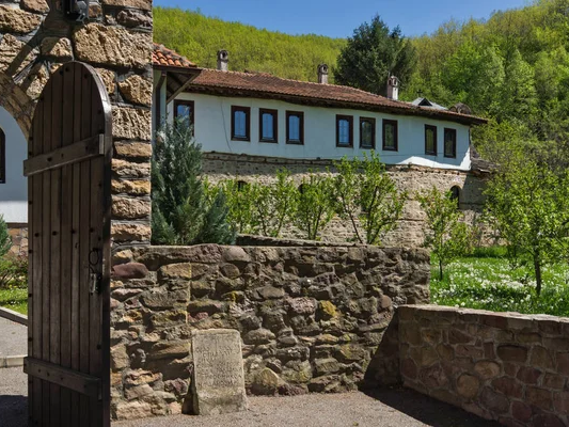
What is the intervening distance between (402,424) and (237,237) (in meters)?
7.13

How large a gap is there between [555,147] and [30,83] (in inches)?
1325

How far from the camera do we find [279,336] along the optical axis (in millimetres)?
6379

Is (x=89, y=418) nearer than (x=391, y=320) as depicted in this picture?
Yes

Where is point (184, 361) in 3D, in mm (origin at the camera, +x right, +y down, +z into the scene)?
(-907, 1337, 5777)

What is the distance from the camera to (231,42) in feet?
197

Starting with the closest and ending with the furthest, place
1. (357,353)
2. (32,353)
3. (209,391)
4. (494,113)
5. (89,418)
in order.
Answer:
(89,418) → (32,353) → (209,391) → (357,353) → (494,113)

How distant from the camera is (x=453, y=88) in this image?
5364 centimetres

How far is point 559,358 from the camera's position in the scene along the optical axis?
547 cm

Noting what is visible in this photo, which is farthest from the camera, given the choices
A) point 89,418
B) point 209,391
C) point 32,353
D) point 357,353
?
point 357,353

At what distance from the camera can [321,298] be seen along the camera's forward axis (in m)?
6.63

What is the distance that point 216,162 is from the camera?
997 inches

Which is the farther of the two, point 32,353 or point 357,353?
point 357,353

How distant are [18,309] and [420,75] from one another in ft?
169

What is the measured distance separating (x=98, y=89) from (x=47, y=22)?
1.31m

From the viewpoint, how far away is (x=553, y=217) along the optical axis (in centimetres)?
1087

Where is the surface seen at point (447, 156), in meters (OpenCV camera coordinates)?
(8.09, -2.83, 31.55)

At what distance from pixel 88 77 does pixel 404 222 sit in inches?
1051

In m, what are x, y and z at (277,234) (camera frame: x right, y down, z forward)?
(-0.25, 0.69, 21.21)

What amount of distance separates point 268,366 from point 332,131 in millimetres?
22195

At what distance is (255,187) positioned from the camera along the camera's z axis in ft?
68.1

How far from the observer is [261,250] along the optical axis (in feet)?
20.6

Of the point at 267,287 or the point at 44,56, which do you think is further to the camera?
the point at 267,287
